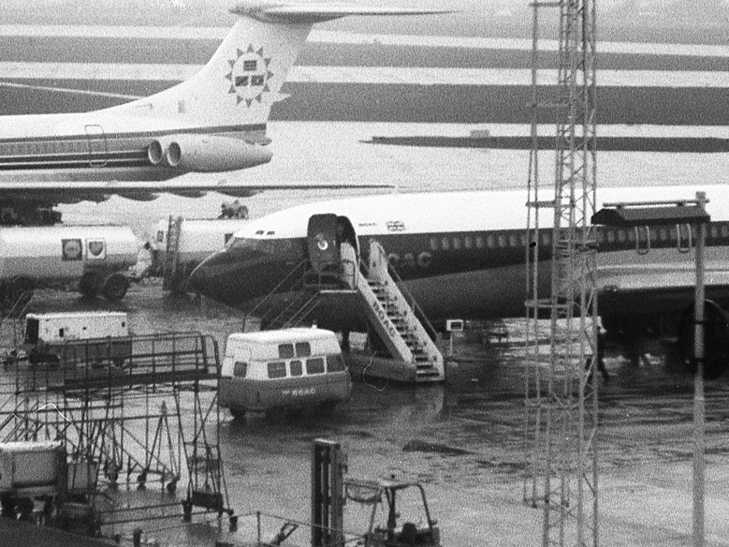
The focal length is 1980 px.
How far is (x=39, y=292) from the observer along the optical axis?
59.7 m

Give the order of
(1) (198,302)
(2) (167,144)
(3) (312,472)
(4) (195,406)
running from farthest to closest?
(2) (167,144) → (1) (198,302) → (4) (195,406) → (3) (312,472)

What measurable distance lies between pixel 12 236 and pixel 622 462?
26.8m

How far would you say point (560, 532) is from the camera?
2200 centimetres

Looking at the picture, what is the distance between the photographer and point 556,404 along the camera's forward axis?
70.5 feet

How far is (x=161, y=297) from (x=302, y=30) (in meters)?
19.3

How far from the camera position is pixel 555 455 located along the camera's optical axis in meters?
31.9

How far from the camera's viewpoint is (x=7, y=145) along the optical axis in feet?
228

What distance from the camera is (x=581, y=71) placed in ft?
72.5

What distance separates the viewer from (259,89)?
75.4 meters

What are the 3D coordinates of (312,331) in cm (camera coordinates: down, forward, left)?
(125, 4310, 114)

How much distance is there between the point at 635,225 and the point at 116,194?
172 ft

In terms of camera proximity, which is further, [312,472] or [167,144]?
[167,144]

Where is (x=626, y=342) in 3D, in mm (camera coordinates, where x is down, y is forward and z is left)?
(1758, 51268, -6712)

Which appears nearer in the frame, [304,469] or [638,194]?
[304,469]

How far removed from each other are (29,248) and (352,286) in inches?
600

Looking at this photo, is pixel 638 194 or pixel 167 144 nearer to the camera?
pixel 638 194

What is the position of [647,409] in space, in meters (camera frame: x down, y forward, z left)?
(2.98, 43.90, -6.19)

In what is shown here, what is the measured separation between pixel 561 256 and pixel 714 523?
298 inches

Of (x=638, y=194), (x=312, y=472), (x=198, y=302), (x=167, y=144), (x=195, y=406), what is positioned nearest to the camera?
(x=312, y=472)

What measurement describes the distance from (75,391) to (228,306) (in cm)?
1317

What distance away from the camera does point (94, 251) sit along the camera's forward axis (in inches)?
2346

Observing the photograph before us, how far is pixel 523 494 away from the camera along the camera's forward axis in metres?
29.8
